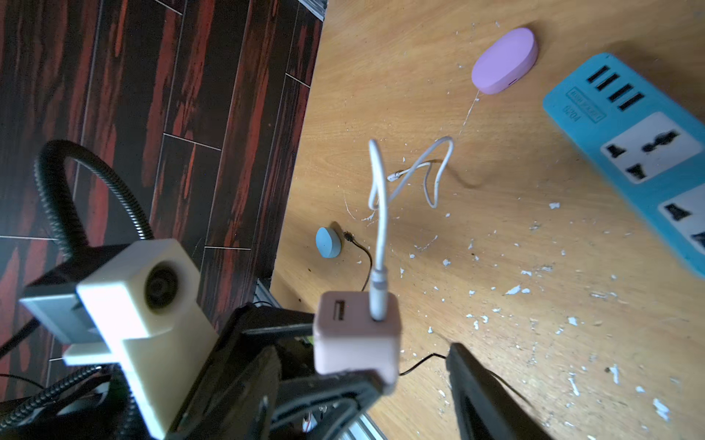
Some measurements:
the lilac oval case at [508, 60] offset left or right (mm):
right by 150
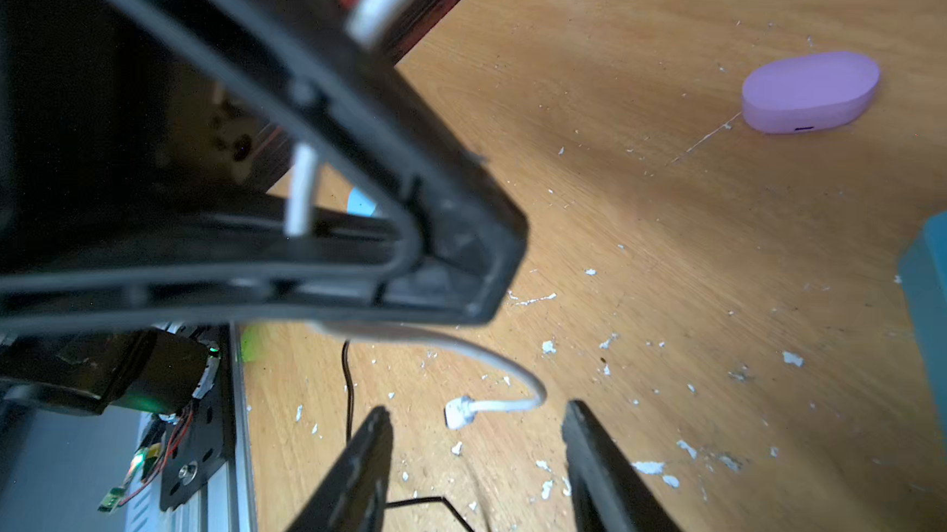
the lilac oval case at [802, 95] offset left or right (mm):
right by 188
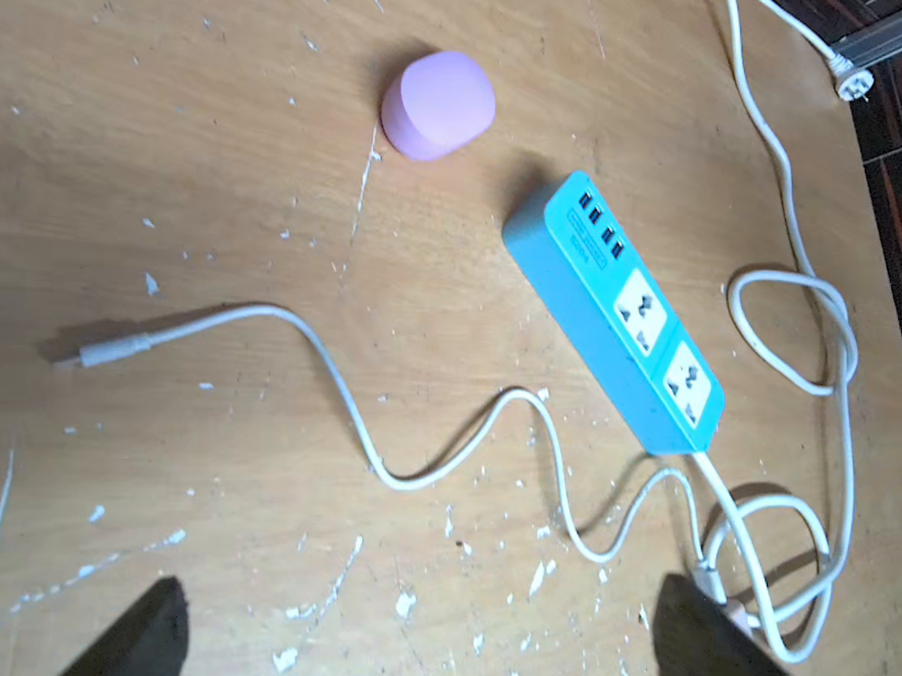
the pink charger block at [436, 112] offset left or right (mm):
right by 13
